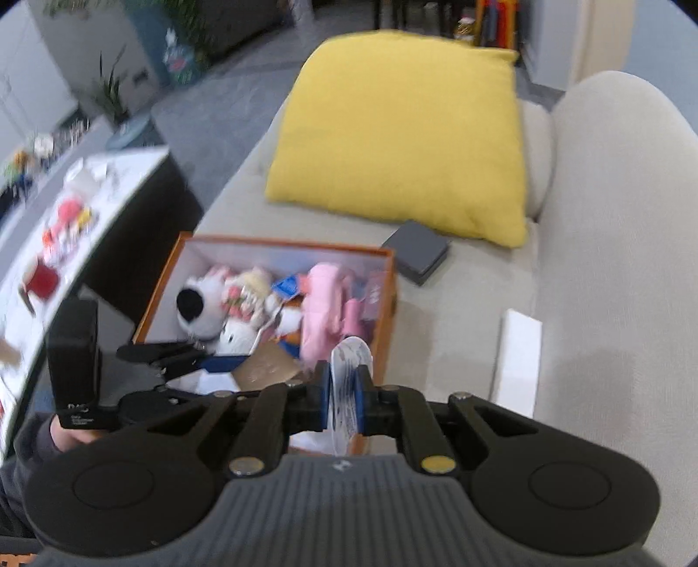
Please report the distance between the lens and the spot at pixel 477,528. [centimeters] Number only. -> 3.8
Please report the distance between the lens and the spot at pixel 269,333. [centimeters] Number only. -> 38.8
Please report the distance between the lens and the spot at pixel 324,324. [centimeters] Number only. -> 34.3
Please report the distance between the lens and the spot at pixel 150,428. [centimeters] Number only. -> 6.4
Please report the distance between the lens and the spot at pixel 339,281. [centimeters] Number only. -> 36.5
